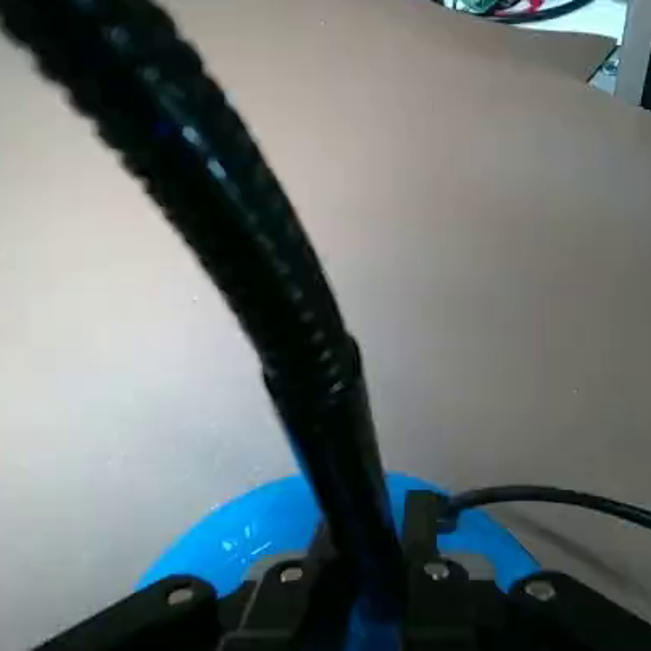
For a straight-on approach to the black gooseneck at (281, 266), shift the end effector 0 centimetres left and 7 centimetres up.
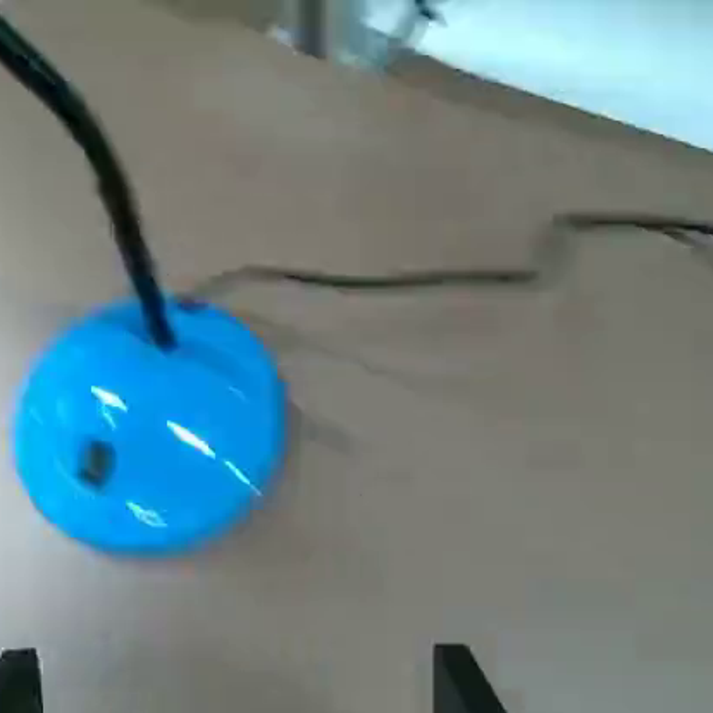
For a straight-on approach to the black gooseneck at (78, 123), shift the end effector 6 centimetres left and 14 centimetres up.
